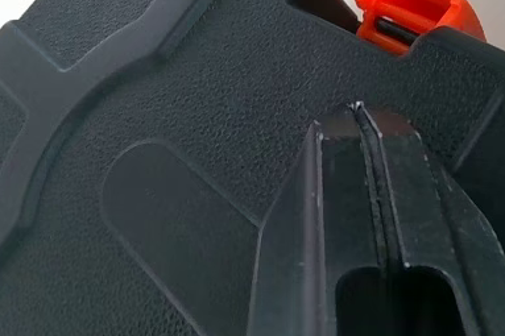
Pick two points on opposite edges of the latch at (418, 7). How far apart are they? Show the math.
Actual span ≈ 2.4 cm
Edge pixels: (362, 13), (468, 2)
Span in pixels = √((468 − 362)² + (13 − 2)²) = 107 px
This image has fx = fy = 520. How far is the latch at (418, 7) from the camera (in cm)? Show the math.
Distance from the camera = focal length × actual span ÷ span in pixels = 520 × 2.4 ÷ 107 = 11.7 cm
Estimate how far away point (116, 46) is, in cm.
14.1
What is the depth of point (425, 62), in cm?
10.5
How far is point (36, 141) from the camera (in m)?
0.140
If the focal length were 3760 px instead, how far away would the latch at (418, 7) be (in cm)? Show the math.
Distance from the camera = focal length × actual span ÷ span in pixels = 3760 × 2.4 ÷ 107 = 84.3 cm
